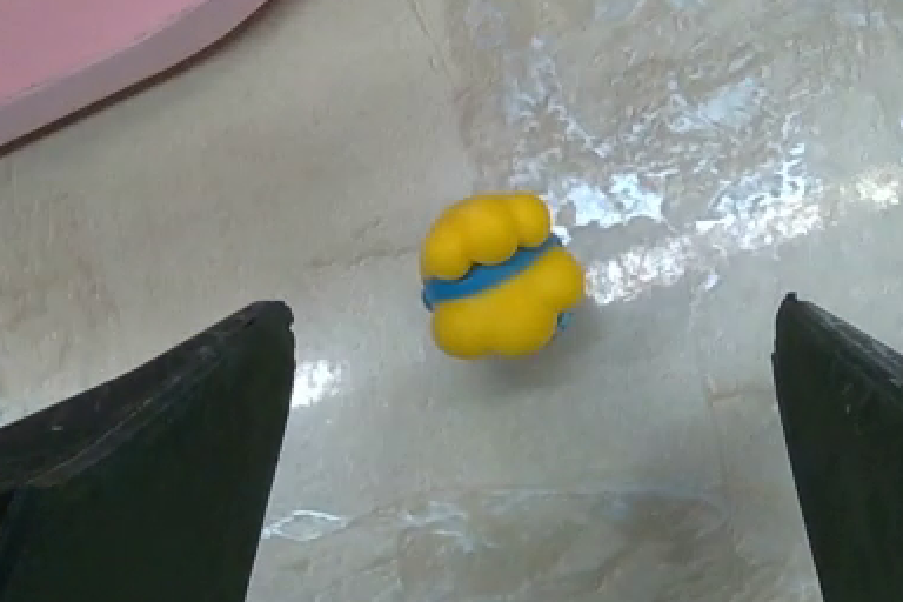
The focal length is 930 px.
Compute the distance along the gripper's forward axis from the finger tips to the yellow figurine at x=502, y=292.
Approx. 1.2 cm
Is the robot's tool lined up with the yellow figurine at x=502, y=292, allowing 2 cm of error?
Yes
